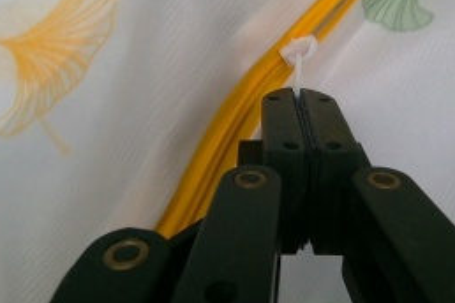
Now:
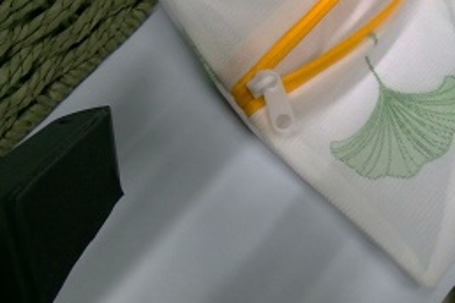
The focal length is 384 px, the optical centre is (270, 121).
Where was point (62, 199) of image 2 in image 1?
on the gripper
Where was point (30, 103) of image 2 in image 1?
out of view
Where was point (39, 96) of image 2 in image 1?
out of view
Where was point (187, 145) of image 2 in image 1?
out of view
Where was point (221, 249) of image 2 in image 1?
out of view
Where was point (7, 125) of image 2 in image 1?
out of view
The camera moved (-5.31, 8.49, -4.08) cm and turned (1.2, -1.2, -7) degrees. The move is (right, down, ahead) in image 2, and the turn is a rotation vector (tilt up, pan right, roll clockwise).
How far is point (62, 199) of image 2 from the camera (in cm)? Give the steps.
In image 1: it moves with the camera, so can't triangulate
Estimated depth ≈ 7.1 cm
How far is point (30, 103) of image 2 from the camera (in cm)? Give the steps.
In image 1: out of view, so can't triangulate
Estimated depth ≈ 12.7 cm
